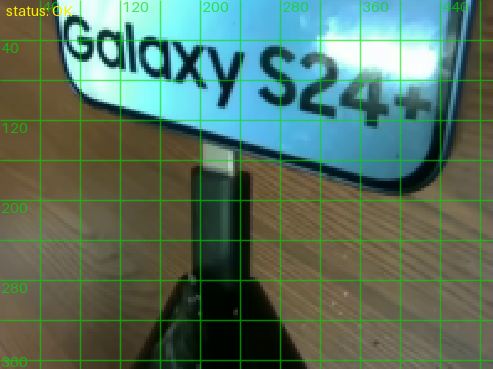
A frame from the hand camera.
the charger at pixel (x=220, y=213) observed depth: 8.5cm.
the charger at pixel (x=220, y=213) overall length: 2.4cm.
